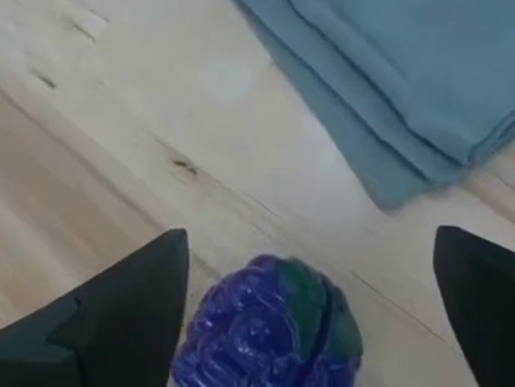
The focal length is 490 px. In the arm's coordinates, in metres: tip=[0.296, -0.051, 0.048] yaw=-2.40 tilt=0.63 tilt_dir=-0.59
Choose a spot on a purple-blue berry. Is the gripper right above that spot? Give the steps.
Purple-blue berry: pixel (268, 341)
Where the gripper would land: (329, 259)
Offset right in the picture ≈ -0.015 m
Offset up in the picture ≈ -0.023 m
Picture right, in the arm's axes = (cos(yaw), sin(yaw)) = (cos(-2.40), sin(-2.40)) = (-0.737, -0.675)
Picture up, in the arm's axes = (-sin(yaw), cos(yaw)) = (0.675, -0.737)
Move = offset right × picture right + offset up × picture up = -0.015 × (-0.737, -0.675) + (-0.023) × (0.675, -0.737) = (-0.004, 0.027) m
Goal = tip + move = (0.296, -0.051) + (-0.004, 0.027) = (0.292, -0.024) m
Distance to move = √((-0.004)² + 0.027²) = 0.027 m
Lined up (within 0.02 m)? 0.027 ≥ 0.02, so no
